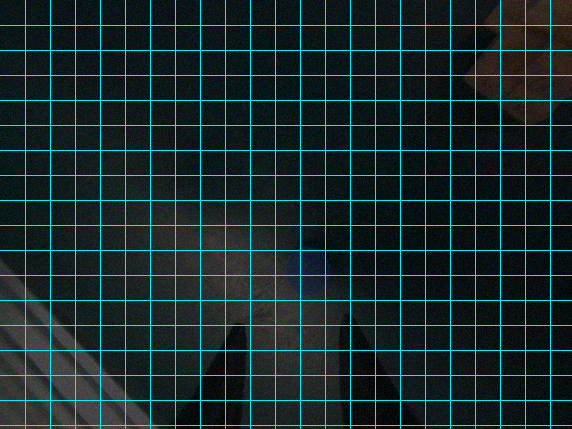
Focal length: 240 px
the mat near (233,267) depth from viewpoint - 7.2 inches
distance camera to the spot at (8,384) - 8.2 inches
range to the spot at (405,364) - 6.7 inches
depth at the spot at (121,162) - 7.5 inches
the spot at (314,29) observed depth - 6.7 inches
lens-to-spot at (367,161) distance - 6.6 inches
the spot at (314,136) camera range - 6.8 inches
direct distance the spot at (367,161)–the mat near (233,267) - 4.8 inches
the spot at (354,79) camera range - 6.6 inches
